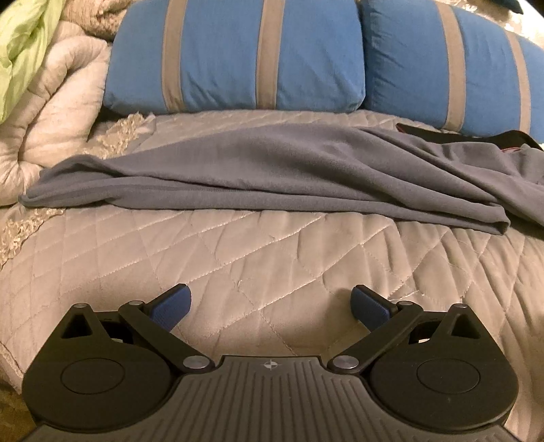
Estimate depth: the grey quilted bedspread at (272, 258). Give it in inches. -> It's roughly 7.1 in from the lens.
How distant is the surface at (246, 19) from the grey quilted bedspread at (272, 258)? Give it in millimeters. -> My estimate is 474 mm.
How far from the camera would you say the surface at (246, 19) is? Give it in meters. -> Around 0.372 m.
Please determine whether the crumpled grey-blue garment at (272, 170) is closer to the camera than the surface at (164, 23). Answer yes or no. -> yes
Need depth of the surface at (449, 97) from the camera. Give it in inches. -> Somewhere near 14.2 in.
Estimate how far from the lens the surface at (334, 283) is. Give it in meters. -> Estimated at 0.160 m.
